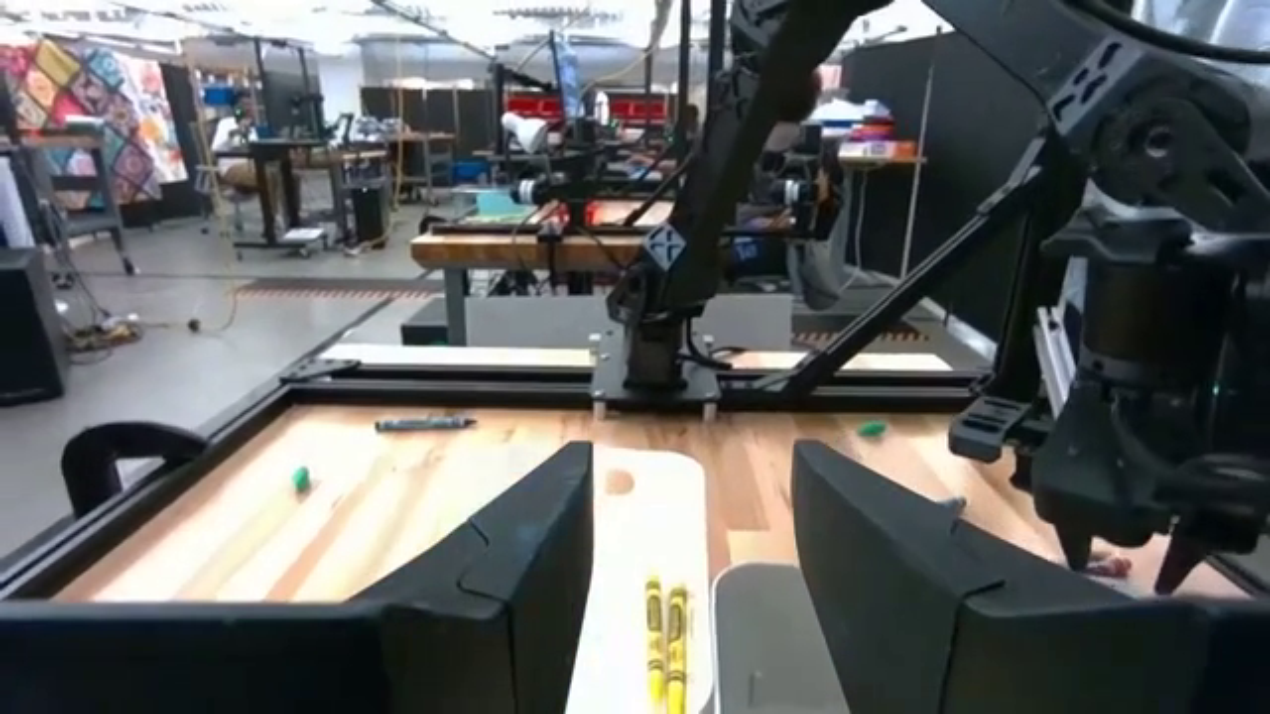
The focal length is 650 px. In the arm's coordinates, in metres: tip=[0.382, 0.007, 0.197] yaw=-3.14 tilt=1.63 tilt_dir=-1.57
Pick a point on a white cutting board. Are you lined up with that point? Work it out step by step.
White cutting board: at (645, 536)
Where the gripper would land, going straight down: below the image
Error right in the image ≈ -0.005 m
Error up in the image ≈ 0.248 m
Image right, in the arm's axes = (cos(yaw), sin(yaw)) = (cos(-3.14), sin(-3.14)) = (-1.000, -0.002)
Image up, in the arm's axes = (-sin(yaw), cos(yaw)) = (0.002, -1.000)
Move = error right × image right + error up × image up = -0.005 × (-1.000, -0.002) + 0.248 × (0.002, -1.000) = (0.005, -0.248) m
New position = tip + move = (0.382, 0.007) + (0.005, -0.248) = (0.387, -0.241) m
Length of the move = √(0.005² + (-0.248)²) = 0.248 m
Lined up (within 0.02 m)? 0.248 ≥ 0.02, so no
